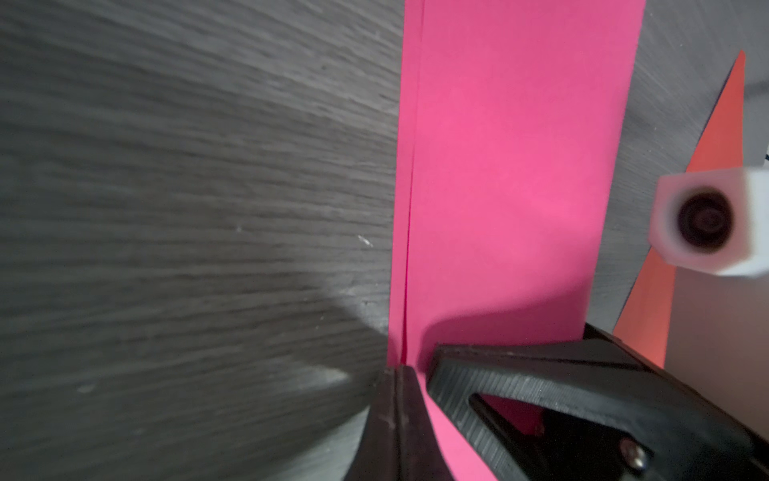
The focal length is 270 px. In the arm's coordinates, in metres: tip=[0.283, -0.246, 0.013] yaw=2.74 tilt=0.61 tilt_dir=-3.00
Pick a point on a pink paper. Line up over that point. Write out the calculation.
Pink paper: pixel (516, 72)
Spot straight below the gripper: (388, 382)
Offset right in the picture ≈ 0.040 m
Offset up in the picture ≈ 0.100 m
Picture right, in the arm's axes = (cos(yaw), sin(yaw)) = (cos(2.74), sin(2.74)) = (-0.920, 0.391)
Picture up, in the arm's axes = (-sin(yaw), cos(yaw)) = (-0.391, -0.920)
Move = offset right · picture right + offset up · picture up = 0.040 · (-0.920, 0.391) + 0.100 · (-0.391, -0.920) = (-0.076, -0.076) m
Target = tip + move = (0.283, -0.246) + (-0.076, -0.076) = (0.207, -0.322) m
Distance to move = √((-0.076)² + (-0.076)²) = 0.107 m
Already lined up (within 0.02 m)? 0.107 ≥ 0.02, so no
